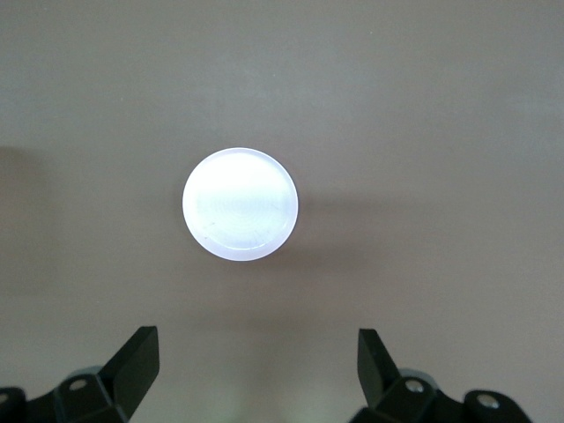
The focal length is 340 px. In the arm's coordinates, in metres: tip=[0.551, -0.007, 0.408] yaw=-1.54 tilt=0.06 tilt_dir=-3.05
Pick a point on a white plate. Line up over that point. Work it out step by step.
White plate: pixel (240, 198)
Going straight down, the gripper lands at: (274, 206)
Gap right in the picture ≈ -0.056 m
Gap up in the picture ≈ 0.014 m
Picture right, in the arm's axes = (cos(yaw), sin(yaw)) = (cos(-1.54), sin(-1.54)) = (0.031, -1.000)
Picture up, in the arm's axes = (-sin(yaw), cos(yaw)) = (1.000, 0.031)
Move = gap right × picture right + gap up × picture up = -0.056 × (0.031, -1.000) + 0.014 × (1.000, 0.031) = (0.012, 0.056) m
New position = tip + move = (0.551, -0.007) + (0.012, 0.056) = (0.563, 0.049) m
Length of the move = √(0.012² + 0.056²) = 0.057 m
Lined up before the move (within 0.02 m)? 0.057 ≥ 0.02, so no
